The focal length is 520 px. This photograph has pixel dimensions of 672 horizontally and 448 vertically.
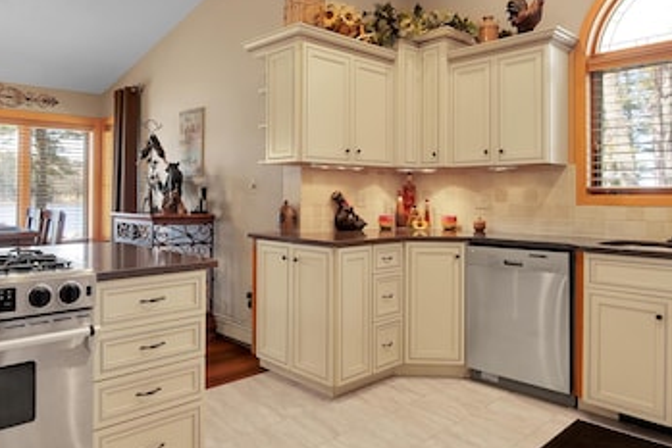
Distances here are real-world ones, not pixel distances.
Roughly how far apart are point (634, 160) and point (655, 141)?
0.52 feet

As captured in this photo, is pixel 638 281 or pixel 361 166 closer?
pixel 638 281

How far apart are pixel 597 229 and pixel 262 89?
8.50ft

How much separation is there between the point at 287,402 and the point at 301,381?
29cm

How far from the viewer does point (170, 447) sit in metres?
2.00

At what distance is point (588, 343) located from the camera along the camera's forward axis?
121 inches

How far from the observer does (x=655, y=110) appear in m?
3.51

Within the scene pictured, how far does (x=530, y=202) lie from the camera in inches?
153

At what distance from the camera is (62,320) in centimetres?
161

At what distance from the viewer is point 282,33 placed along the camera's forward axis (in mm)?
3354

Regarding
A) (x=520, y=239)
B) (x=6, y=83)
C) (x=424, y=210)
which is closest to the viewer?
(x=520, y=239)

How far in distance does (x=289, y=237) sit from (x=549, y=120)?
6.05 ft

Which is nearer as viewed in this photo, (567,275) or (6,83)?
(567,275)

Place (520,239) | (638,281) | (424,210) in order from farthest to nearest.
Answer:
(424,210)
(520,239)
(638,281)

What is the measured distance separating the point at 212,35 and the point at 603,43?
10.2 feet

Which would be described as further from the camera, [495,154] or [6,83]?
[6,83]

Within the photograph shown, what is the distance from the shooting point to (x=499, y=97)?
3.70 metres

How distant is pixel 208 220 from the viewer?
4564 mm

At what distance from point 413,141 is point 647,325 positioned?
192cm

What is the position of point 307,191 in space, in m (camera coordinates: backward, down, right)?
(-3.79, -0.24, -0.23)

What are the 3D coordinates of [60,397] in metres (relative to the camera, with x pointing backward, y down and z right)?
(-1.61, 0.57, -0.91)

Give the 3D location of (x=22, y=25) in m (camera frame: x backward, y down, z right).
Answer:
(-4.52, -1.88, -2.97)

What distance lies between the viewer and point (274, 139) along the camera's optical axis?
139 inches
